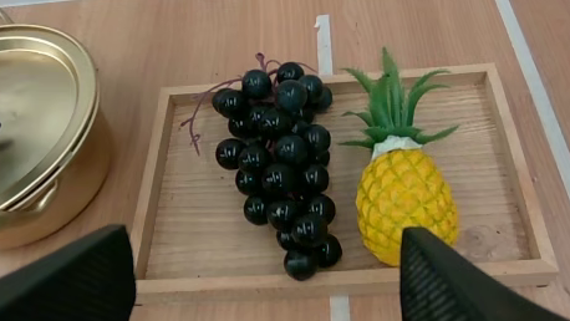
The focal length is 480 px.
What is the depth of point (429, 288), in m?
0.094
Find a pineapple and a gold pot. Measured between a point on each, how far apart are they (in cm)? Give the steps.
Pineapple: pixel (405, 192), depth ≈ 26.8 cm
Gold pot: pixel (6, 195), depth ≈ 28.2 cm
Difference in the image plane ≈ 23.2 cm
Depth difference = 28.2 - 26.8 = 1.4 cm
Distance = sqrt(difference in the image plane^2 + depth difference^2) = sqrt(23.2^2 + 1.4^2) = 23.2 cm
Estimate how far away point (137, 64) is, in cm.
43.6
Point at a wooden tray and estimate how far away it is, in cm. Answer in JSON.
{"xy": [199, 251], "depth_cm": 32.0}
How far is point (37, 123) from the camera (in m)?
0.314
